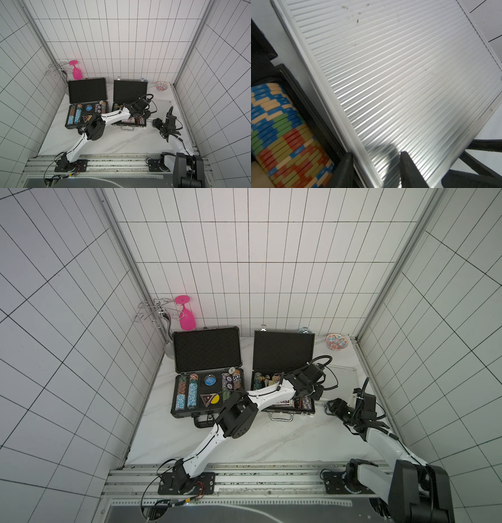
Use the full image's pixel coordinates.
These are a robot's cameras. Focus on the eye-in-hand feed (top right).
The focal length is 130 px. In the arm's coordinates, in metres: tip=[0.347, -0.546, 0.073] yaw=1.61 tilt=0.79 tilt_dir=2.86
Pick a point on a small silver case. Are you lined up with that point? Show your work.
Small silver case: pixel (391, 65)
Going straight down, the gripper lands at: (371, 156)
Offset right in the image ≈ 0.014 m
Offset up in the image ≈ 0.066 m
Image right, in the arm's axes = (cos(yaw), sin(yaw)) = (cos(1.61), sin(1.61)) = (-0.039, 0.999)
Image up, in the arm's axes = (-sin(yaw), cos(yaw)) = (-0.999, -0.039)
Move = offset right * image right + offset up * image up = 0.014 * (-0.039, 0.999) + 0.066 * (-0.999, -0.039) = (-0.066, 0.011) m
Goal = tip + move = (0.347, -0.546) + (-0.066, 0.011) = (0.281, -0.535) m
Length of the move = sqrt((-0.066)^2 + 0.011^2) = 0.067 m
Lined up (within 0.02 m)? 0.067 >= 0.02, so no
